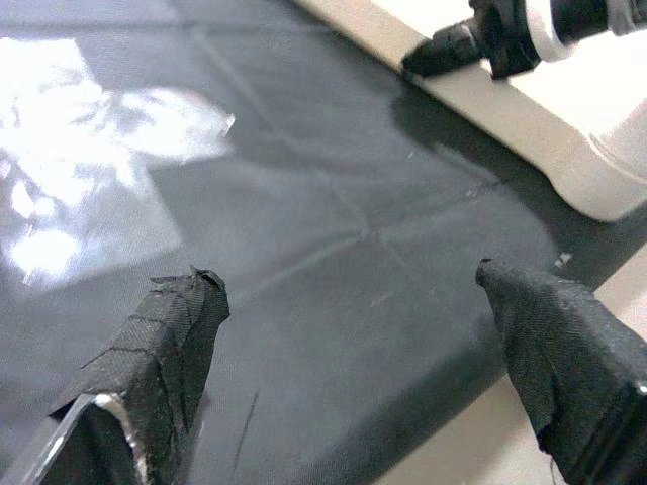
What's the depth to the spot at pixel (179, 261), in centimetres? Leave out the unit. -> 20.6
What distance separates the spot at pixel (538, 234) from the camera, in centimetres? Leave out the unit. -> 30.4
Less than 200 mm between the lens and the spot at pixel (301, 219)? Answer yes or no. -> No.
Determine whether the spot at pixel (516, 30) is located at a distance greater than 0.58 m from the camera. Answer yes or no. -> No.
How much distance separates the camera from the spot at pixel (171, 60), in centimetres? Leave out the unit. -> 30.7
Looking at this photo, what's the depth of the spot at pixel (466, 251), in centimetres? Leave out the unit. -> 27.2
